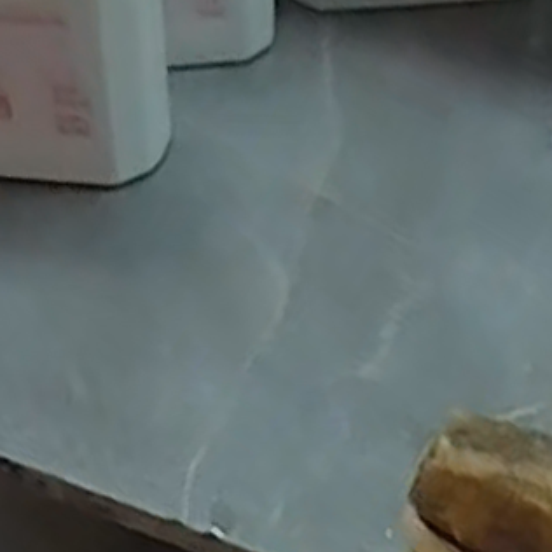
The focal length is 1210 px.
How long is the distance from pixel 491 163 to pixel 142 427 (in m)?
0.17

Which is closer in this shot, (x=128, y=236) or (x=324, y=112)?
(x=128, y=236)

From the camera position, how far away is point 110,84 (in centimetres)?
40.9

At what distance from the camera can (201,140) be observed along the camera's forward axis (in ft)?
1.53

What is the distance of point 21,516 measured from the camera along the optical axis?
0.47m

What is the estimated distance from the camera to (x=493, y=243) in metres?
0.41

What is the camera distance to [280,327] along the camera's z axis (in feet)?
1.28

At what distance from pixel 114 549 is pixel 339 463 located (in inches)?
6.45

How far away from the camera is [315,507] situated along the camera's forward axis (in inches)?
13.38

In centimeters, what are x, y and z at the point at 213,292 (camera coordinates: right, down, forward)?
(-2.1, 0.5, 39.9)

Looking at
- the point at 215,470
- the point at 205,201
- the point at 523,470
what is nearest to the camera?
the point at 523,470

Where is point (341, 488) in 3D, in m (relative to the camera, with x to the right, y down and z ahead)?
(0.018, 0.060, 0.346)

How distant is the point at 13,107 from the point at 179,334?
10.5 cm

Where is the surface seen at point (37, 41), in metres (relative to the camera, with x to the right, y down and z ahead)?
(-0.080, -0.078, 0.398)

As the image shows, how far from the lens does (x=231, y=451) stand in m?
0.35

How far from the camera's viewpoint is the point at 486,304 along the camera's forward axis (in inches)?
15.54

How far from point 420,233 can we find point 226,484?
0.404 feet

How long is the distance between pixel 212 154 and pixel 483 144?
102 millimetres

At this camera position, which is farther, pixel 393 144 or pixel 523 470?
pixel 393 144

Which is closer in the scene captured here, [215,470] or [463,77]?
[215,470]

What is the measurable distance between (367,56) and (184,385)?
7.74 inches

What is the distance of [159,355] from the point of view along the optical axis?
0.38 metres

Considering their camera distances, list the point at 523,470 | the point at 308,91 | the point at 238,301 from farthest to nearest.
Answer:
the point at 308,91, the point at 238,301, the point at 523,470
